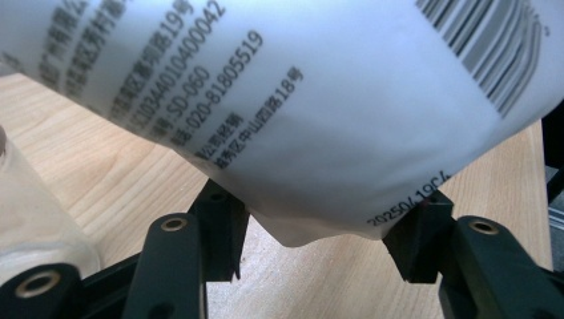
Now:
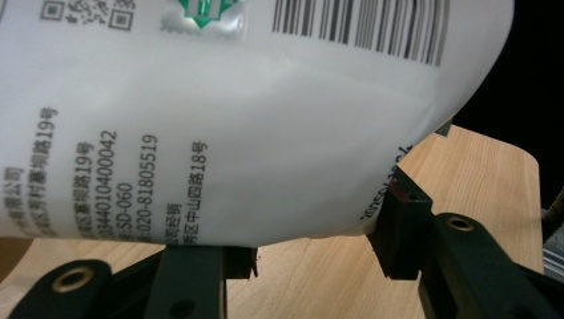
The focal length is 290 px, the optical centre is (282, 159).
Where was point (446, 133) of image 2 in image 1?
hidden
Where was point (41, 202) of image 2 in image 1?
moved
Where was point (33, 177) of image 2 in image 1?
moved
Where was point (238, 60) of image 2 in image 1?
out of view
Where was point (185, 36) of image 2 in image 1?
out of view
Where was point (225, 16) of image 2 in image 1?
out of view
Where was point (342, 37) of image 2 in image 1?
moved
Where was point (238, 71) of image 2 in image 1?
out of view
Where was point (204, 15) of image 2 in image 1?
out of view
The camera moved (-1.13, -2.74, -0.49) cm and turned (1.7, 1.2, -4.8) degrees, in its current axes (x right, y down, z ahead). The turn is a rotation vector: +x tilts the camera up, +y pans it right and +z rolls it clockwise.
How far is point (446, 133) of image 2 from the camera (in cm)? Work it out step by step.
In image 1: hidden, so can't triangulate
Depth by eye ~ 30.5 cm
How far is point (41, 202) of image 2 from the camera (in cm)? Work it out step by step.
In image 1: it moved, so can't triangulate
Depth by eye ~ 5.3 cm
